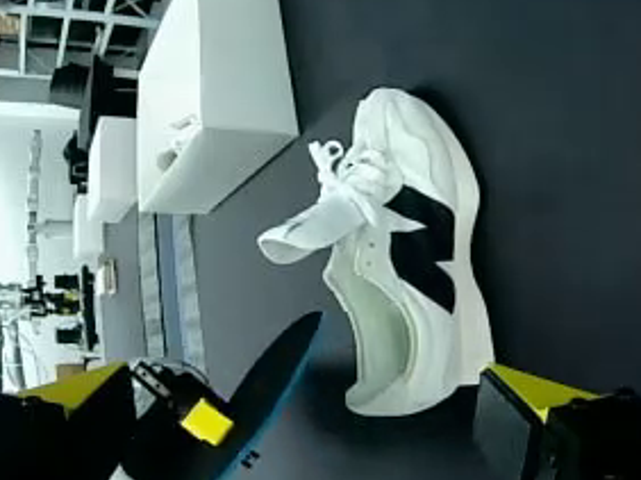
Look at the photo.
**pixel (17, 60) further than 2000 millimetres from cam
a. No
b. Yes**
b. Yes

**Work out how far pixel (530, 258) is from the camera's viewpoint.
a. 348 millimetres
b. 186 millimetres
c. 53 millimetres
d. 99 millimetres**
a. 348 millimetres

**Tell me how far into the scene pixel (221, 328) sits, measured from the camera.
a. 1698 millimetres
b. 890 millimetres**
b. 890 millimetres

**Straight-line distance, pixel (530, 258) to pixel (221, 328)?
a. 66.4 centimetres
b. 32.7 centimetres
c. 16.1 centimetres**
a. 66.4 centimetres

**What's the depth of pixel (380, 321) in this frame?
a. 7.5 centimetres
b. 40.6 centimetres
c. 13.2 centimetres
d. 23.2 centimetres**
b. 40.6 centimetres

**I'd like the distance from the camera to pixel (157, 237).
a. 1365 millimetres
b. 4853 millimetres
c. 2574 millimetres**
a. 1365 millimetres

